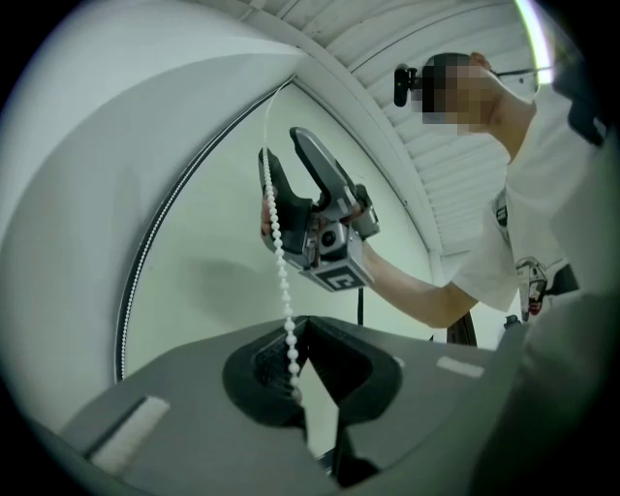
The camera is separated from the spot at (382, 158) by 44 in.
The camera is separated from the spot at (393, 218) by 43 in.
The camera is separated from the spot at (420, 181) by 59 in.
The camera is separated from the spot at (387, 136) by 40 in.
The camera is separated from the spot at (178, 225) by 8 in.
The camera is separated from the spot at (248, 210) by 12 in.
